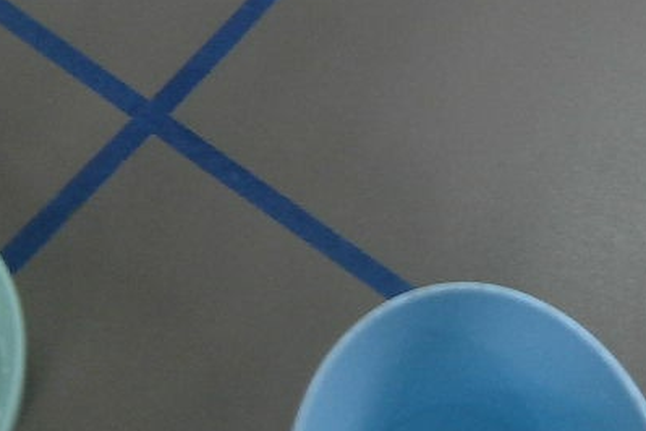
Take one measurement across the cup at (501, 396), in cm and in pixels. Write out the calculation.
Physical span ≈ 6.3 cm
Edge pixels: (305, 396), (641, 396)
Span in pixels = 641 − 305 = 336 px
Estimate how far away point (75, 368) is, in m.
0.252
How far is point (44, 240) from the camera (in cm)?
26.9
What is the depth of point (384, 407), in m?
0.159
